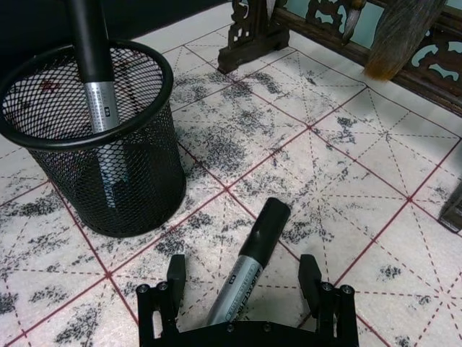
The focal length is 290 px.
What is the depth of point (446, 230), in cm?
20.0
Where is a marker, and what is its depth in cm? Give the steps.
Position in the image: (255, 252)
Edges: (237, 259), (261, 271)
Size in pixels = √((261 - 237)² + (271 - 259)²) = 27 px
Real size ≈ 1.6 cm
Distance from the camera = focal length · real size / size in pixels = 290 · 1.6 / 27 = 17.2 cm
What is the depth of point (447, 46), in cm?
18.9
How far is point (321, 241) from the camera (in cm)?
19.6
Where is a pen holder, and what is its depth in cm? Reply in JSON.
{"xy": [44, 111], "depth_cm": 17.5}
